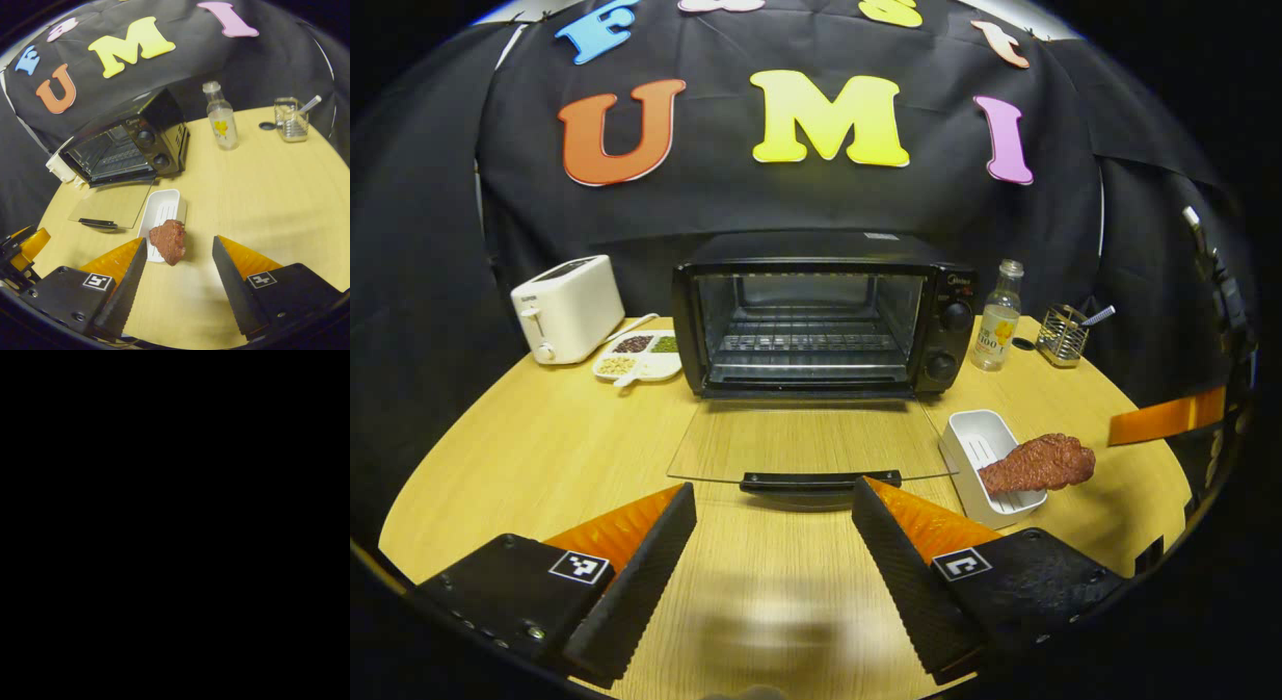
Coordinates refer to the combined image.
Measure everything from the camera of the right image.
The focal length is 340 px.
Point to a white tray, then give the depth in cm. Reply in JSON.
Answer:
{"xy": [984, 456], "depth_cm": 32.2}

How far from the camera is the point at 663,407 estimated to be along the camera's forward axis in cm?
38.8

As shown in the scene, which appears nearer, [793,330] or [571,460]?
[571,460]

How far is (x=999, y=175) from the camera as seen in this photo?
0.623 m

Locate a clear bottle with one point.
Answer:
(996, 315)

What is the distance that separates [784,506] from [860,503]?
6.71 inches

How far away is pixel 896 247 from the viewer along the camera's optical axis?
401mm

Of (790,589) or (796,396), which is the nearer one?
(790,589)

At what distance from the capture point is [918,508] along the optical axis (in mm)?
114

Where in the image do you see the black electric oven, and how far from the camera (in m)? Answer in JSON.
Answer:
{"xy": [823, 315], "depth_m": 0.544}

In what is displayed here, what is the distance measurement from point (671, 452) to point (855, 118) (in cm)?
77.4

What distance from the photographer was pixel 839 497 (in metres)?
0.256

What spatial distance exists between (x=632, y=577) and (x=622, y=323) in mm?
664

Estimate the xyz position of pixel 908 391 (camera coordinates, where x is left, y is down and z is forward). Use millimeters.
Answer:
(-116, 58, 398)

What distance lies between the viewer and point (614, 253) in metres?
0.590

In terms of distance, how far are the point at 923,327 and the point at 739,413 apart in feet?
0.807

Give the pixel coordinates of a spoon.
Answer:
(1101, 315)

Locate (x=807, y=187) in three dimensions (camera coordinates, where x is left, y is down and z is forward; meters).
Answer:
(0.009, -0.381, 0.614)

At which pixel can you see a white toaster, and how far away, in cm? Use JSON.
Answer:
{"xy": [566, 308], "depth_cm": 40.0}

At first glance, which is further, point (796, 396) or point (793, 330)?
point (793, 330)

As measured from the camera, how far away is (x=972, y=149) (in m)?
0.598

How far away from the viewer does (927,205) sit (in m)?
0.658
